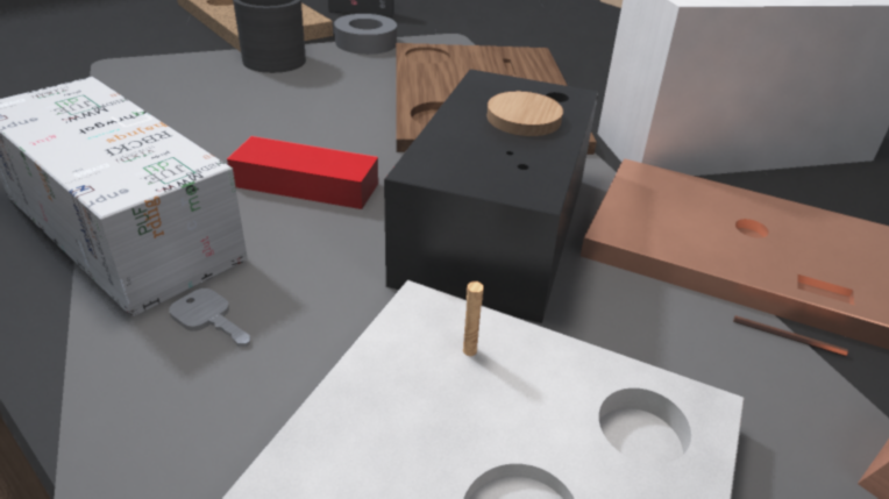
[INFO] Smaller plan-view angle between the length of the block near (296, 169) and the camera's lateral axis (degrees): 14
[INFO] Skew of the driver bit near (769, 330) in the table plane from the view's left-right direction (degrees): 25
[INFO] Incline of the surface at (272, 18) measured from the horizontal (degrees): 90
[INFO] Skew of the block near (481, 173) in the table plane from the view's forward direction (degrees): 16
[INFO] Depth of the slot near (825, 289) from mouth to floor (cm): 0.5
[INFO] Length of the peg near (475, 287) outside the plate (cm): 3.7
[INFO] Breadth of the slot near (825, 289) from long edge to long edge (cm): 1.4
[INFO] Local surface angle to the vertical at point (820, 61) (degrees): 0
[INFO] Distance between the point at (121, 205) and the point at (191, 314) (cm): 6.2
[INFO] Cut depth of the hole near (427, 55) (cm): 0.3
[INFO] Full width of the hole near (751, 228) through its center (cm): 2.0
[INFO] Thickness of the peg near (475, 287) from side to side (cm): 0.6
